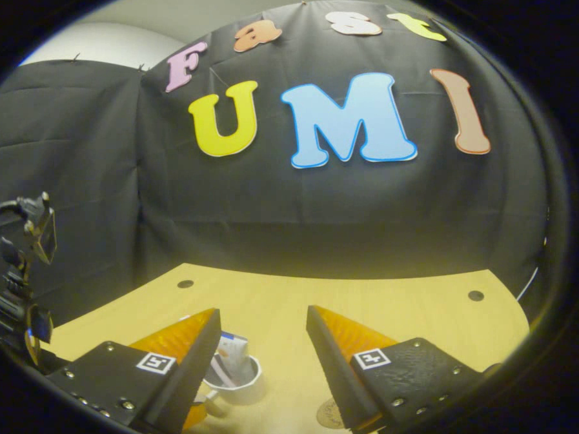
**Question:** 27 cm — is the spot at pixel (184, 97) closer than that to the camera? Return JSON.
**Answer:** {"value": false}

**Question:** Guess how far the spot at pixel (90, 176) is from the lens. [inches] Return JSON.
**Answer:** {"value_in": 21.8}

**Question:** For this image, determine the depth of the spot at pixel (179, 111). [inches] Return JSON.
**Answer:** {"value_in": 27.2}

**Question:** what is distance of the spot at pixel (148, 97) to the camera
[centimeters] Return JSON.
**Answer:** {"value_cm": 72.7}

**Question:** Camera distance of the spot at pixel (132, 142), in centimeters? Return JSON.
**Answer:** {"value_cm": 75.8}

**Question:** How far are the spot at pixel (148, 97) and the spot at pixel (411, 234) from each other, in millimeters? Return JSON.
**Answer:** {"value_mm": 1333}

